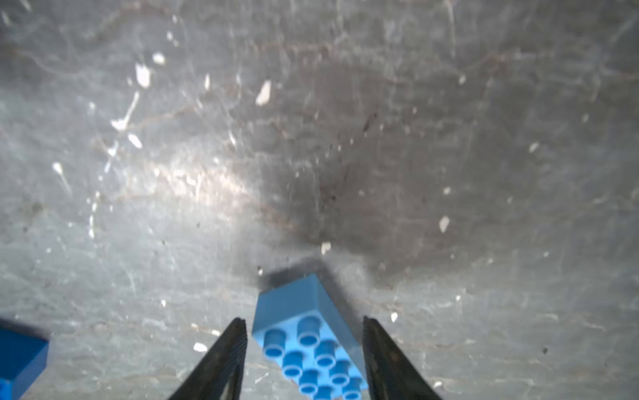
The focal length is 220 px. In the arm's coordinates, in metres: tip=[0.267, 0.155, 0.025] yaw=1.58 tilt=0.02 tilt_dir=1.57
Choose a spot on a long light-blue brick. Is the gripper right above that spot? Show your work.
Long light-blue brick: at (308, 332)
Spot straight below the gripper: (309, 328)
Gap right in the picture ≈ 0.000 m
Gap up in the picture ≈ 0.004 m
Picture right, in the arm's axes = (cos(yaw), sin(yaw)) = (cos(1.58), sin(1.58)) = (-0.009, 1.000)
Picture up, in the arm's axes = (-sin(yaw), cos(yaw)) = (-1.000, -0.009)
Move = gap right × picture right + gap up × picture up = 0.000 × (-0.009, 1.000) + 0.004 × (-1.000, -0.009) = (-0.004, 0.000) m
Target = tip + move = (0.267, 0.155) + (-0.004, 0.000) = (0.263, 0.155) m
Length of the move = √((-0.004)² + 0.000²) = 0.004 m
Lined up (within 0.02 m)? 0.004 < 0.02, so yes
